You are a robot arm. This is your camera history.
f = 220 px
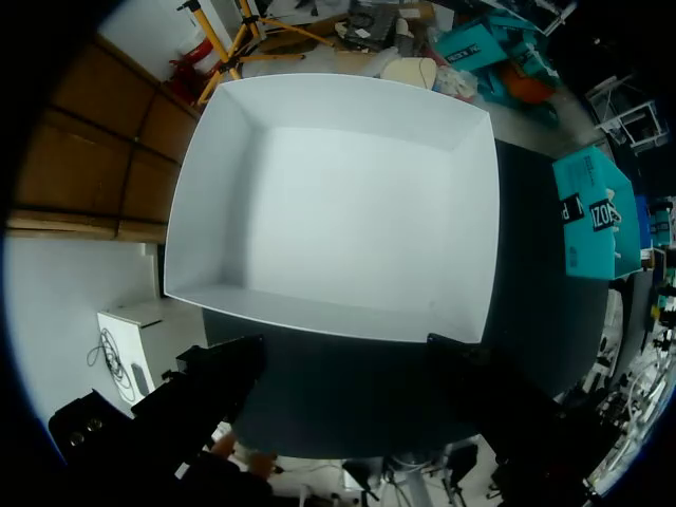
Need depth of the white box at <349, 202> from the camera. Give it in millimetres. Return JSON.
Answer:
{"answer_mm": 339}
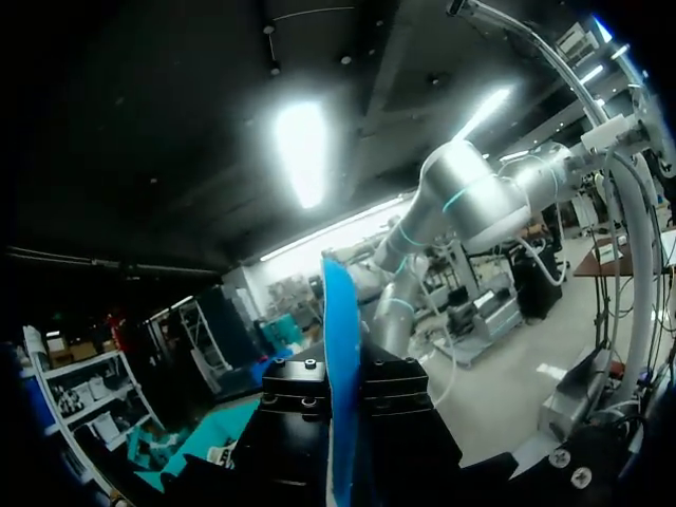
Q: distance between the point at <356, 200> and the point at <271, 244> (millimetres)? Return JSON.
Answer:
{"answer_mm": 2437}
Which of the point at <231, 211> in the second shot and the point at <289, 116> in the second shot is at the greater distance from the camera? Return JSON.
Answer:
{"answer": "point at <231, 211> in the second shot"}
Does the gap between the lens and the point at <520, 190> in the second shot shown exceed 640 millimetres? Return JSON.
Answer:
{"answer": false}
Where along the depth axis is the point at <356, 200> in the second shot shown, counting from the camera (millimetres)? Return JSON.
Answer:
{"answer_mm": 5618}
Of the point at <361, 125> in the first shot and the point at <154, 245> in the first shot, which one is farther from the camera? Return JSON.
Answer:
{"answer": "point at <154, 245> in the first shot"}
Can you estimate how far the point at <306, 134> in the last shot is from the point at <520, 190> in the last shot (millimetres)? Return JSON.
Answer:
{"answer_mm": 2464}
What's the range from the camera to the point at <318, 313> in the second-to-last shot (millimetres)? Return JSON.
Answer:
{"answer_mm": 276}
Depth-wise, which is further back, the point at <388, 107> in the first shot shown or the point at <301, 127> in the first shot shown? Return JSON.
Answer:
{"answer": "point at <301, 127> in the first shot shown"}
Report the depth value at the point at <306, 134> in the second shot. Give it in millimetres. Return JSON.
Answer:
{"answer_mm": 2234}
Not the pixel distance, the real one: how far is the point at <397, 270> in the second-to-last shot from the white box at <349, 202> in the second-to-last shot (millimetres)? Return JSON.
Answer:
{"answer_mm": 131}
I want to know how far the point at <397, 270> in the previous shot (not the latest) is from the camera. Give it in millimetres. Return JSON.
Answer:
{"answer_mm": 341}
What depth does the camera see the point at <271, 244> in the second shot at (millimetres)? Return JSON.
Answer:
{"answer_mm": 5434}
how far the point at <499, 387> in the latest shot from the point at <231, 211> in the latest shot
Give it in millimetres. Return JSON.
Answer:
{"answer_mm": 4656}
